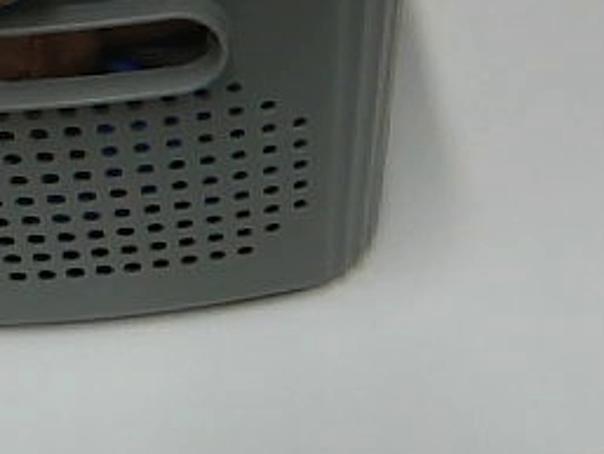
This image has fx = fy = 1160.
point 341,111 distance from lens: 37.9 cm
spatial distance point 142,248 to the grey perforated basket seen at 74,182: 4.3 cm
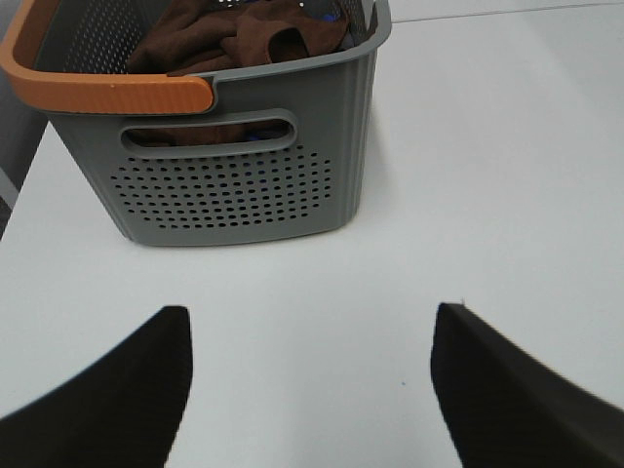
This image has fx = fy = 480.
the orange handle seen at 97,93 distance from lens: 29.9 cm
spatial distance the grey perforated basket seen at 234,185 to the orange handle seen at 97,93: 11.9 cm
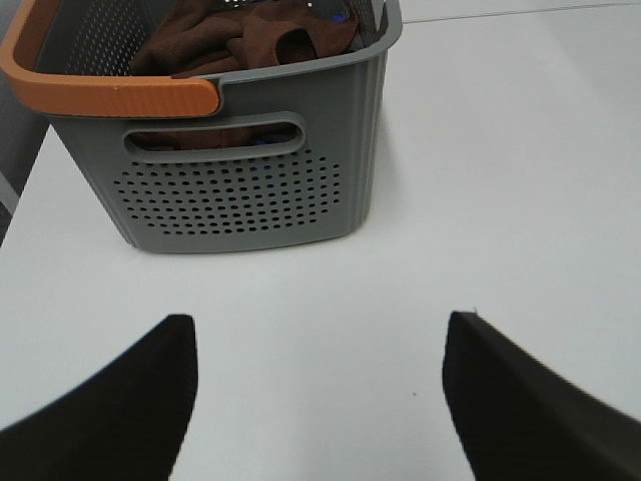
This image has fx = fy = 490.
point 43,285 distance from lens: 43.7 cm
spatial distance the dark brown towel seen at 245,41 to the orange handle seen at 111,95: 14.3 cm
